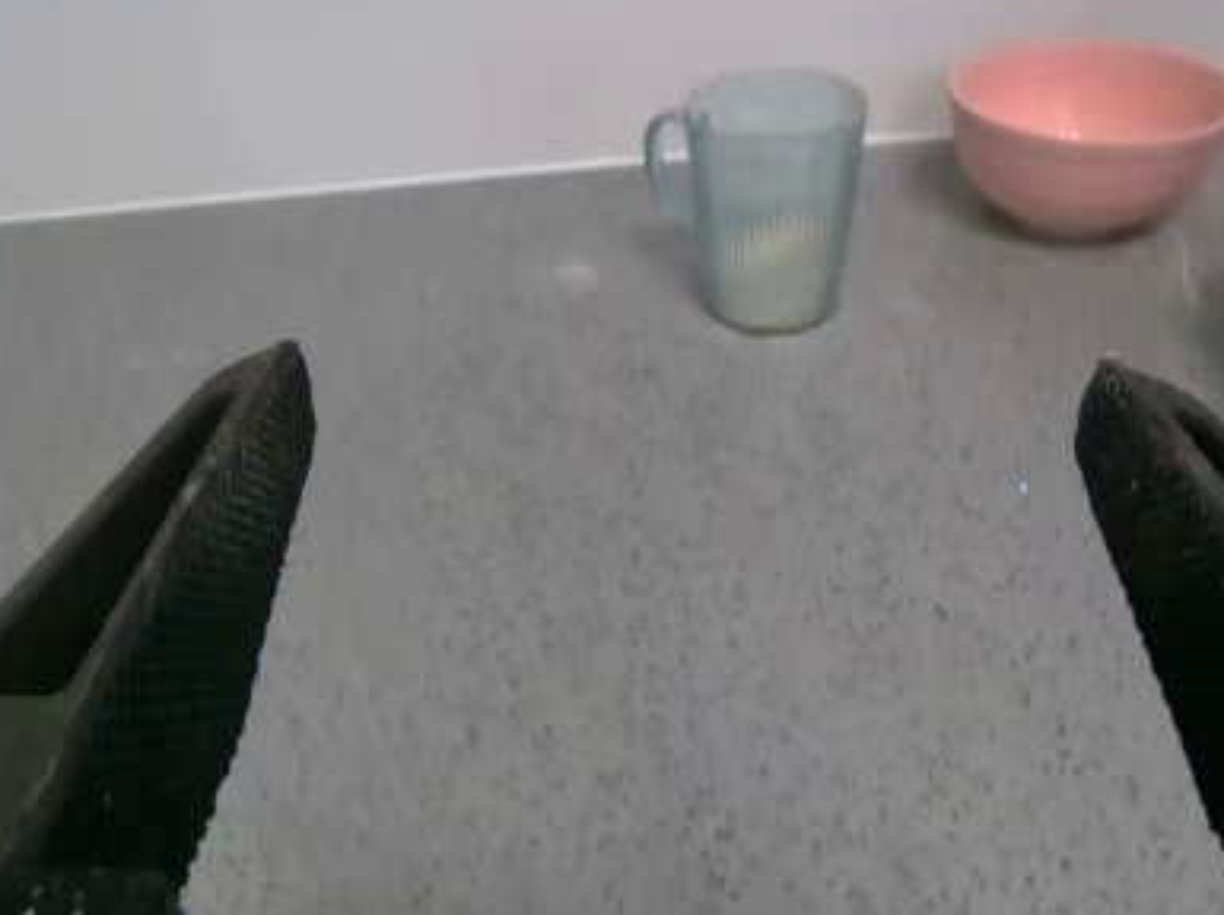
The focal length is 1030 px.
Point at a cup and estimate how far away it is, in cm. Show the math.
Pixel: (761, 198)
Edge pixels: (755, 71), (755, 332)
Apparent size = 332 - 71 = 261 px
True size ~ 13.0 cm
Depth = focal length * true size / apparent size = 1030 * 13.0 / 261 = 51.3 cm
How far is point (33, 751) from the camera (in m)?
0.069
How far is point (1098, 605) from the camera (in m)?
0.369
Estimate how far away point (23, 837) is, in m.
0.064
